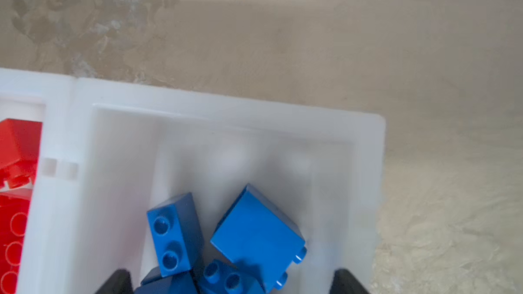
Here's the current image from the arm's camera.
How wide is the blue legos, for grasping purposes? A rough figure will do. Answer in a sentence. The width across the blue legos works out to 0.04 m.
Tell me the distance from the viewpoint to the blue legos. A rough figure will do. Answer in a sentence. The estimated depth of the blue legos from the camera is 0.15 m.
